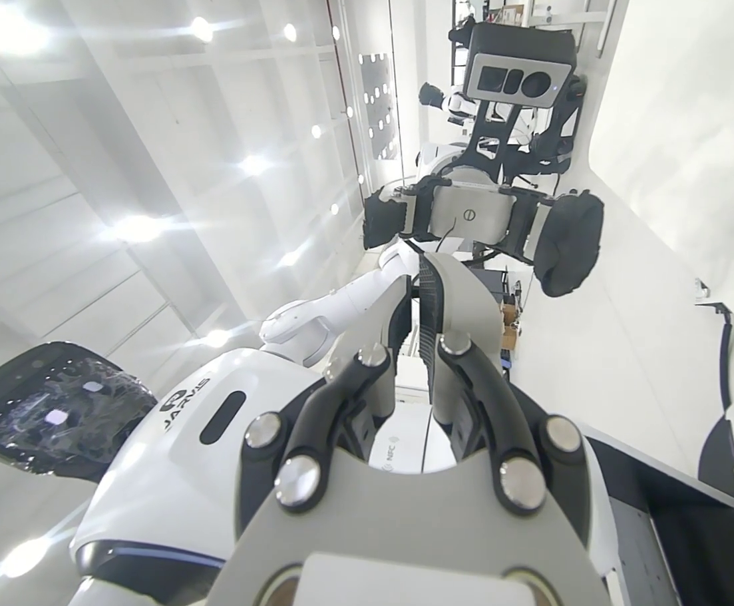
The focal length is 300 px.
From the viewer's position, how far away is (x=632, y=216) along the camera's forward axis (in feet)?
4.55

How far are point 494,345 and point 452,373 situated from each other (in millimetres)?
20

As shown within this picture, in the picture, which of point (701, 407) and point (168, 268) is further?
point (168, 268)

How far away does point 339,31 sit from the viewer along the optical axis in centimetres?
544.0

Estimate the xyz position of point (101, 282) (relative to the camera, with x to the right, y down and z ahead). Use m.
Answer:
(-2.974, -0.280, 3.950)

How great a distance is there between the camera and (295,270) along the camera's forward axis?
5881 millimetres

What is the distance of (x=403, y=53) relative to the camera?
5.16 meters

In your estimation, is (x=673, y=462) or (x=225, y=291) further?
(x=225, y=291)

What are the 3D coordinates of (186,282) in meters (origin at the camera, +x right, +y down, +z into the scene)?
(-2.486, -0.342, 4.664)

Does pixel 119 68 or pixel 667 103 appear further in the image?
pixel 119 68

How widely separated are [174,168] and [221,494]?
4646mm

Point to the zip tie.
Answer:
(447, 236)

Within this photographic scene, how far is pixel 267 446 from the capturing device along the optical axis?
0.250ft

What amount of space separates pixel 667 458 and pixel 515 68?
165.1 cm

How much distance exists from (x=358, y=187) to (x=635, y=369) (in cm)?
662.7

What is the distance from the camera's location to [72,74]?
3.20 metres

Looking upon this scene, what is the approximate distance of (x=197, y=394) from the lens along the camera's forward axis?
45.7cm

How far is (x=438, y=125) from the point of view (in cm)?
554.7
